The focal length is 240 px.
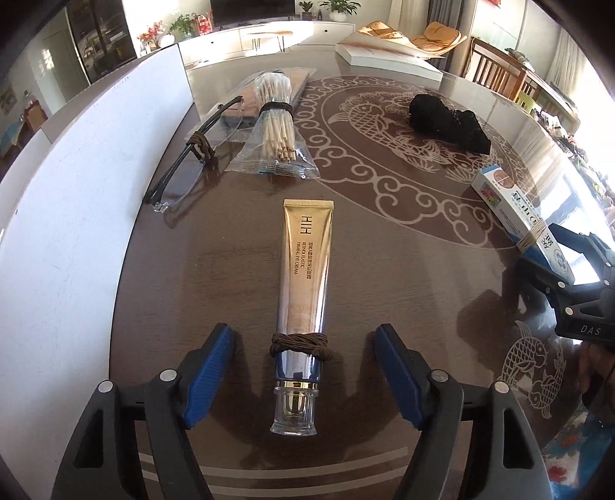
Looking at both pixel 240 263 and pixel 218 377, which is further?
pixel 240 263

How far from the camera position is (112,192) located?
128 mm

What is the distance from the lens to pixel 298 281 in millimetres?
110

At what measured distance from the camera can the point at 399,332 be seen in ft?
0.408

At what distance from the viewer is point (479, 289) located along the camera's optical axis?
0.133 m

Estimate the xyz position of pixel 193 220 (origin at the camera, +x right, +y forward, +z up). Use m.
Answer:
(-0.079, 0.160, 0.034)

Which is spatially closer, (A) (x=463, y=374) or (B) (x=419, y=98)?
(A) (x=463, y=374)

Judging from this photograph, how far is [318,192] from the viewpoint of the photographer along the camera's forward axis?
0.168 metres

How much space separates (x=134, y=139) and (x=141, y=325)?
0.508 feet

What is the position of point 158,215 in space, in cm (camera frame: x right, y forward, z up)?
(-11.5, 16.4, 4.2)

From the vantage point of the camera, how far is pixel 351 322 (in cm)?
12.8

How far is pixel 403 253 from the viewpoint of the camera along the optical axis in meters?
0.145

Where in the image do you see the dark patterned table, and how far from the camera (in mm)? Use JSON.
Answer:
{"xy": [403, 292], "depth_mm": 134}

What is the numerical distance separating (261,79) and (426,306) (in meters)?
0.247

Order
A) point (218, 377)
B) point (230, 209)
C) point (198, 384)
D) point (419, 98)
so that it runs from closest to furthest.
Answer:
1. point (198, 384)
2. point (218, 377)
3. point (230, 209)
4. point (419, 98)

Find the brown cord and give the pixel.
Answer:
(299, 344)

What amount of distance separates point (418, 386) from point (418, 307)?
72 millimetres

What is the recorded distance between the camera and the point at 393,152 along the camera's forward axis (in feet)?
0.625

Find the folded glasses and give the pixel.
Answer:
(184, 162)
